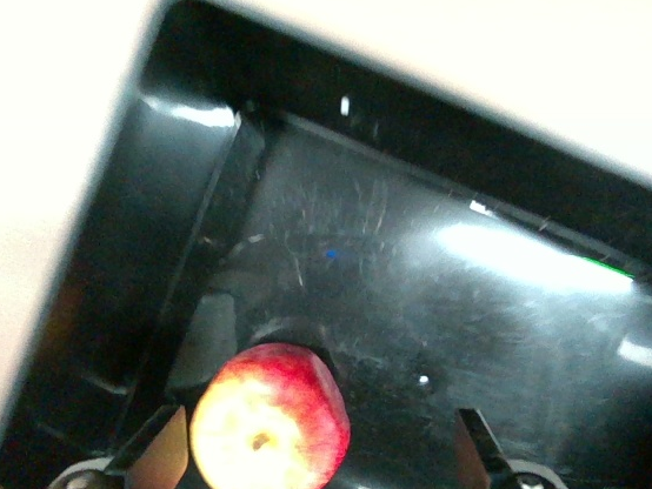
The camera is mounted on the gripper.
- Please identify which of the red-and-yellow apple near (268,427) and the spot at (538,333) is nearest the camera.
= red-and-yellow apple near (268,427)
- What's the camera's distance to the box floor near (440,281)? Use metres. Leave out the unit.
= 0.249
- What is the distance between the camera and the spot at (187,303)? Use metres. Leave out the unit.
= 0.256
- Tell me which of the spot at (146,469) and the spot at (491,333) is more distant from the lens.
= spot at (491,333)
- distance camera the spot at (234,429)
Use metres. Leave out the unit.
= 0.187
